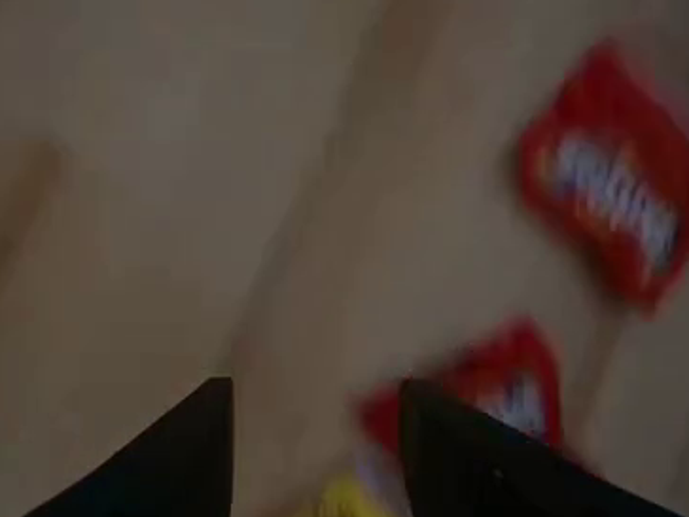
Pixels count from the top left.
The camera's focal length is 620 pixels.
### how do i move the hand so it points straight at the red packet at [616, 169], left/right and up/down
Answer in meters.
right by 0.120 metres, then up by 0.025 metres

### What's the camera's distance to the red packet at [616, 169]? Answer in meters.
0.227 metres

